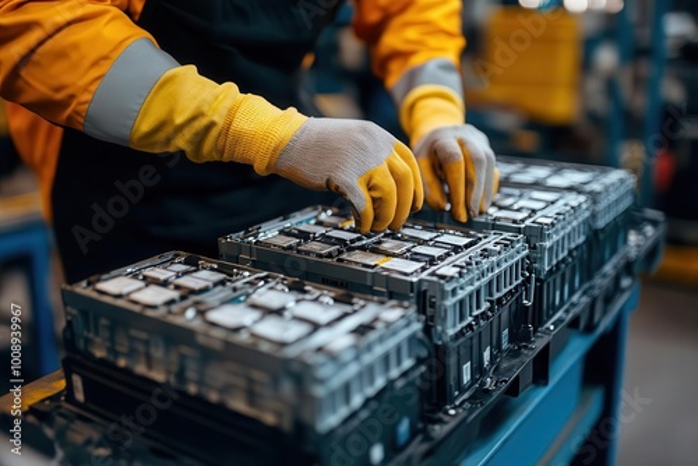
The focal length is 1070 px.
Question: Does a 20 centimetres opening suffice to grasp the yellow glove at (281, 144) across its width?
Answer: yes

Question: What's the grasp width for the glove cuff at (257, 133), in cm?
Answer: 9.2

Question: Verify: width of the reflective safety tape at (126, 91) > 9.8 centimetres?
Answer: no

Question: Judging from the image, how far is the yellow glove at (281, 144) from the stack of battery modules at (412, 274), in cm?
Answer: 20.0

